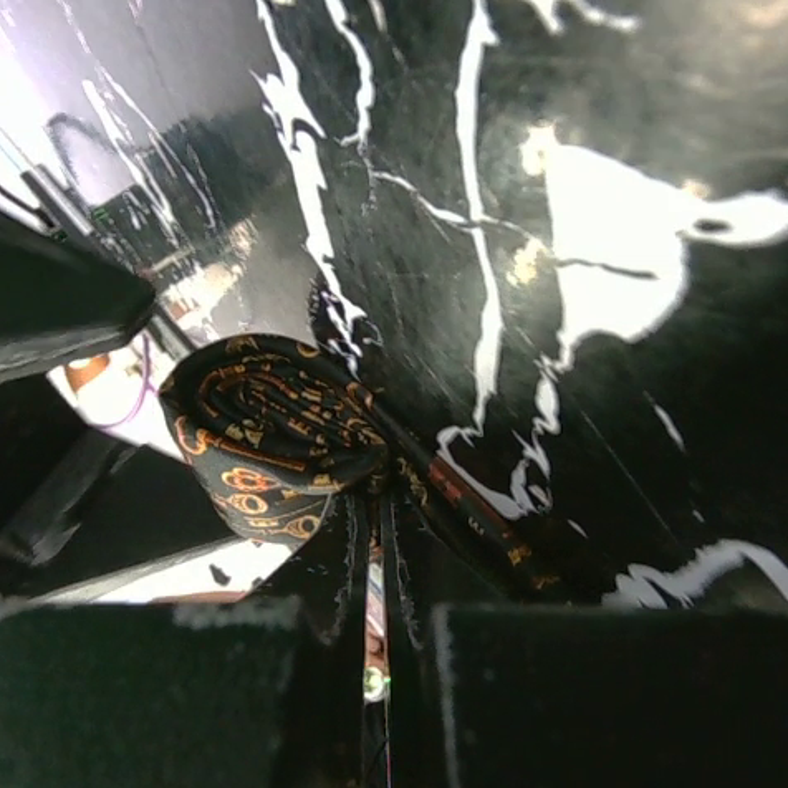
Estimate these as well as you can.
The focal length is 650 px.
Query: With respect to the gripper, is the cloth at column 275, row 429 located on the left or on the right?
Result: left
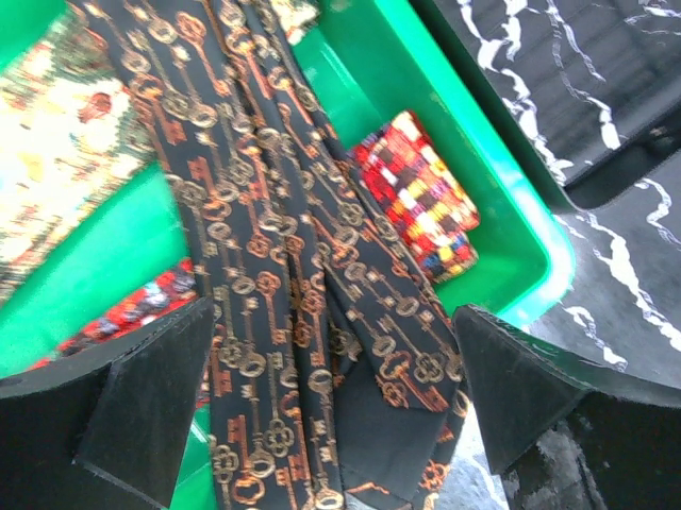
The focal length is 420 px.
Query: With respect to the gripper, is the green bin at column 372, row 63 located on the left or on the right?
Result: right
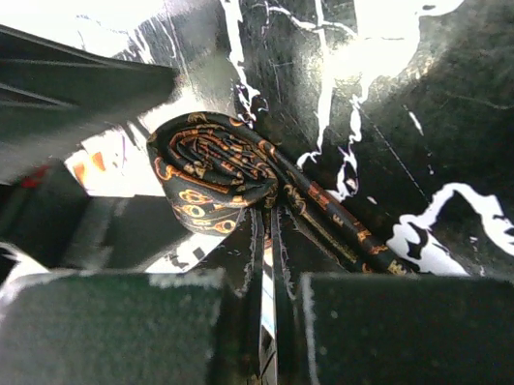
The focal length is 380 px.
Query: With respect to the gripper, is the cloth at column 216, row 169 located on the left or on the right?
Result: left
